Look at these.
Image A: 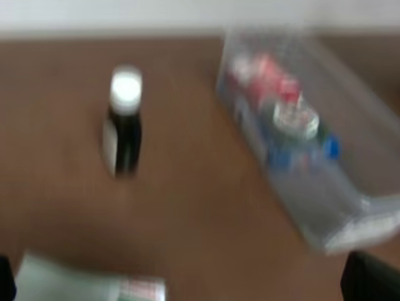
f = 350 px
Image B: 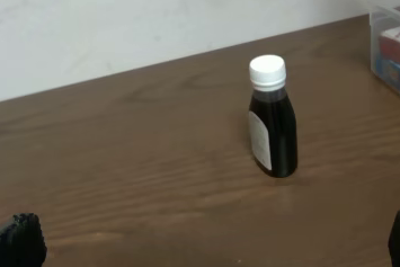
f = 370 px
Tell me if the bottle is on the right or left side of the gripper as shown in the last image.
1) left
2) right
2)
